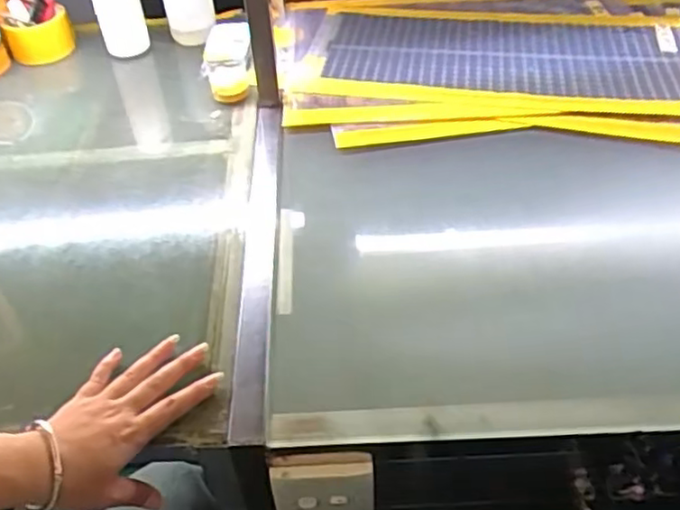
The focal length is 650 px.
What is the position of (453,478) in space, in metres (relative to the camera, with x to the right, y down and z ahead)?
(0.099, 0.196, 0.580)

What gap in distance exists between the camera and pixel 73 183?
0.747 metres

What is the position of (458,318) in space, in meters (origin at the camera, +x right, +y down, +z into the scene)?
(0.109, 0.058, 0.605)

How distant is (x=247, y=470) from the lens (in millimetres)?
551

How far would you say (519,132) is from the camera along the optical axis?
0.803 metres

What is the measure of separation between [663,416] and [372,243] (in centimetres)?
55.4

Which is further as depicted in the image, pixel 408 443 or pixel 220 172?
pixel 220 172

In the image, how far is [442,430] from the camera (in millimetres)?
524

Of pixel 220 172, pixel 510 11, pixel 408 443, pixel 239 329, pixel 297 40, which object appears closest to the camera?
pixel 408 443

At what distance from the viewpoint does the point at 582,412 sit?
536 millimetres

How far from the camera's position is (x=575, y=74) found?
2.996 ft

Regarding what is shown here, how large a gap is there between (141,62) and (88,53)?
80 mm

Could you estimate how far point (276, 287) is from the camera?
2.072 ft

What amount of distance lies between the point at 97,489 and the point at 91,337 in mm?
162

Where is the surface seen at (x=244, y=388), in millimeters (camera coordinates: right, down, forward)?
(-82, 114, 559)

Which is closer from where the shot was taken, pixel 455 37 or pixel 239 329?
pixel 239 329

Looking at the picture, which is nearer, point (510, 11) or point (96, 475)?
point (96, 475)

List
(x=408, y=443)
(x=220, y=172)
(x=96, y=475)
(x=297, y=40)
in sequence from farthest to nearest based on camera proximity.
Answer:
(x=297, y=40), (x=220, y=172), (x=408, y=443), (x=96, y=475)

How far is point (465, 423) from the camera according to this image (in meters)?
0.530

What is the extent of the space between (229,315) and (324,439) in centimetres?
16.0

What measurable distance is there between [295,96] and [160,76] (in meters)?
0.211

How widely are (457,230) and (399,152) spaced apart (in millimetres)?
249

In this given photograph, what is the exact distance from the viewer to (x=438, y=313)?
0.627 m
